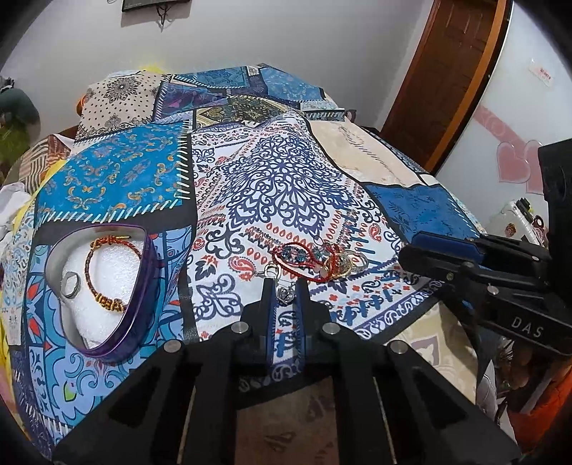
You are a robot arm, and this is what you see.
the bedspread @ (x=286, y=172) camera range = 0.18 m
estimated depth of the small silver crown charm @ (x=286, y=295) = 0.12 m
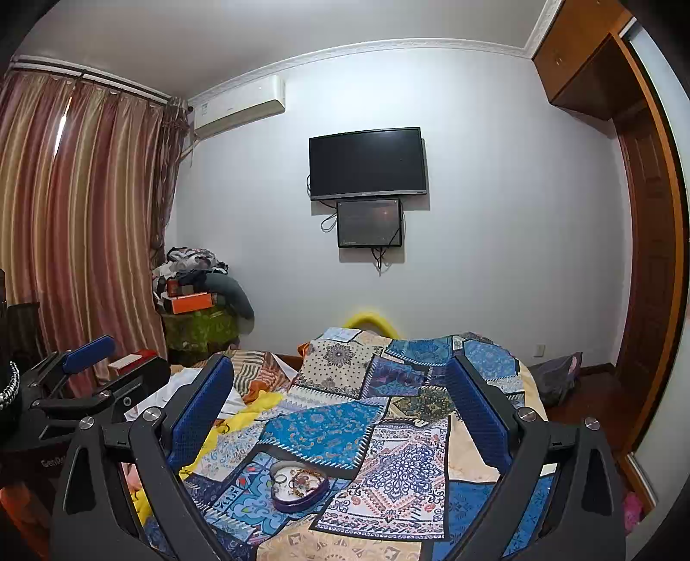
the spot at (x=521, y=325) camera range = 1.44 m
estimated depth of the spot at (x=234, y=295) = 1.79 m
